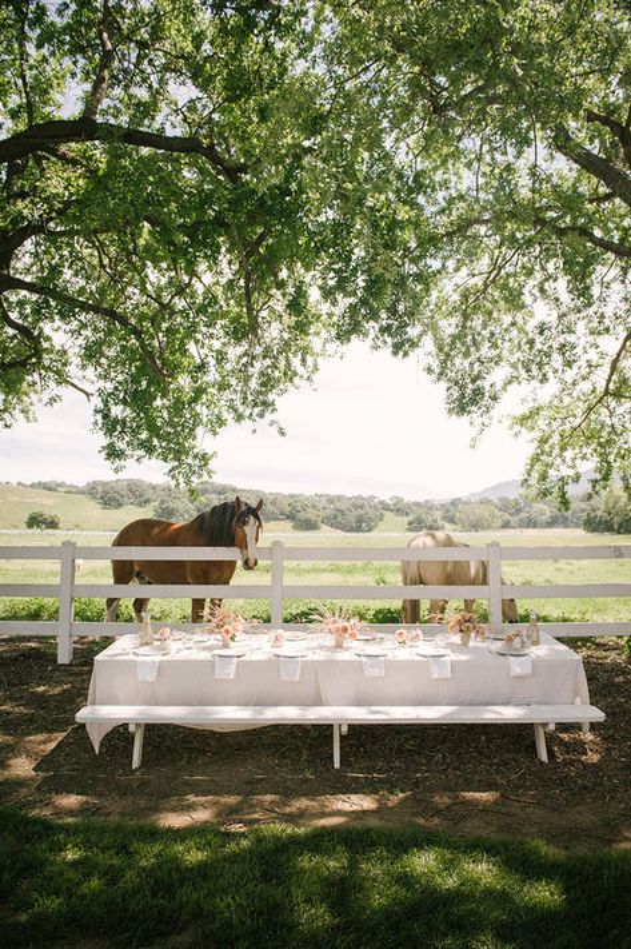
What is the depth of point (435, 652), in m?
5.574
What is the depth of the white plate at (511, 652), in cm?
560.9
